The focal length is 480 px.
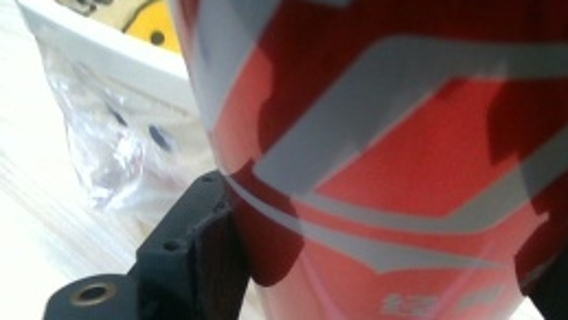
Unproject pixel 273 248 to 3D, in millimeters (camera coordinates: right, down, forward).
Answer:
(-1, 13, 72)

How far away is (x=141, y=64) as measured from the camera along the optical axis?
170 millimetres

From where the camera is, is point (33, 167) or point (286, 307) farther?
point (33, 167)

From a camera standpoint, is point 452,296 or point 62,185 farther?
point 62,185

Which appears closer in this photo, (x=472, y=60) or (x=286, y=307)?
(x=472, y=60)

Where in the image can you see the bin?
[95, 20]

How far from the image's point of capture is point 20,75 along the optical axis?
0.419 m

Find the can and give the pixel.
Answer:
[424, 141]

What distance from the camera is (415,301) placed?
0.067 m

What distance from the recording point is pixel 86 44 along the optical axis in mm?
185

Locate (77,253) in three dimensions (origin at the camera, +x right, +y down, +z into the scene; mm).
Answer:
(-119, 55, 294)

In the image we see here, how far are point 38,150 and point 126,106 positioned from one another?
19.5 cm

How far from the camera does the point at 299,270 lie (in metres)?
0.071

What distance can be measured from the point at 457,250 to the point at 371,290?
0.015 meters

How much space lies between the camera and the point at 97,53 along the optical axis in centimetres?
18.3

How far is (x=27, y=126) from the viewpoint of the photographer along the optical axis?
0.374m

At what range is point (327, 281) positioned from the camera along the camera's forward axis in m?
0.069

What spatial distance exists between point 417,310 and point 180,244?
0.037 m

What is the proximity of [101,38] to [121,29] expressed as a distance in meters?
0.095
